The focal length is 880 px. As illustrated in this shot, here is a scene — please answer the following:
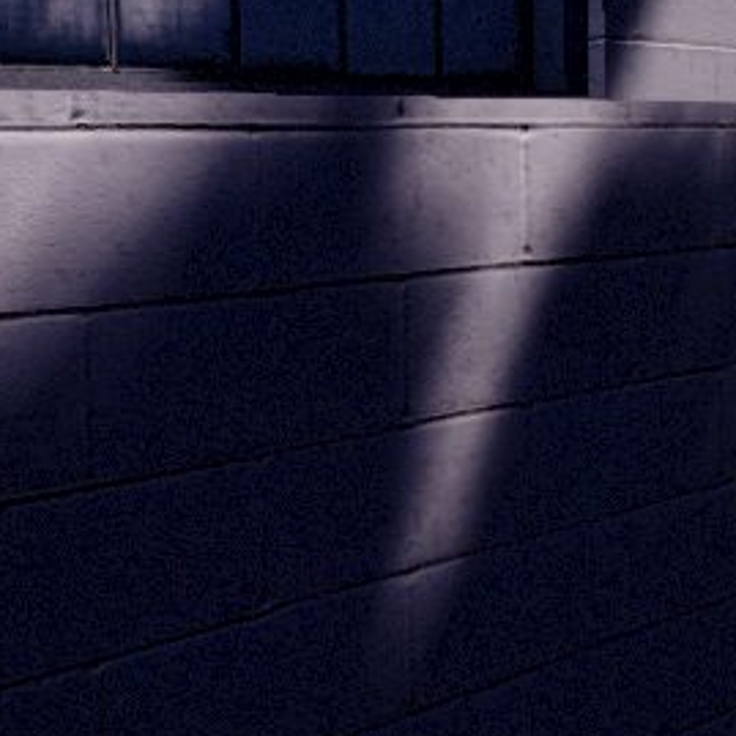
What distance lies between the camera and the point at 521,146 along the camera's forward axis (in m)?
1.26

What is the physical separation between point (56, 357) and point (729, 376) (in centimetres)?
112

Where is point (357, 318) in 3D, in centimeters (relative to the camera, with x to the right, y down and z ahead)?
(-1, -7, 120)

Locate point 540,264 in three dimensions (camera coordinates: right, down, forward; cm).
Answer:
(26, -16, 132)

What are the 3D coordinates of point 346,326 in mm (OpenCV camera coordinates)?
(-28, -61, 1191)

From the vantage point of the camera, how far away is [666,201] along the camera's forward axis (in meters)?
1.41

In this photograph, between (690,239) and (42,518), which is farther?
(690,239)

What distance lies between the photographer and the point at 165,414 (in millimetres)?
1106

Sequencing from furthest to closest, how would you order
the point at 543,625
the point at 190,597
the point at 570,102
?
the point at 543,625 → the point at 570,102 → the point at 190,597

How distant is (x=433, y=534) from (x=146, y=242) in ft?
1.94

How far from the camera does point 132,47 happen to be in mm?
1305

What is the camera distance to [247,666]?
1.23 m

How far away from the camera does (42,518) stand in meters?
1.07

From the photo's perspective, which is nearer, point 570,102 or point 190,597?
point 190,597

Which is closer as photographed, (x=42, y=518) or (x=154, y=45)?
(x=42, y=518)

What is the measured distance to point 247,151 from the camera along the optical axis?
42.5 inches

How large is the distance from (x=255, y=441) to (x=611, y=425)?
1.98 feet

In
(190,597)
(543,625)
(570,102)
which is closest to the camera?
(190,597)

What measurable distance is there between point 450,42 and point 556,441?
2.43ft

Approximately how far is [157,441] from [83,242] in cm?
26

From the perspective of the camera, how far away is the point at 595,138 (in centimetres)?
132

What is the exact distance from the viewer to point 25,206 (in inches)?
38.7

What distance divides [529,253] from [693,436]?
483 mm
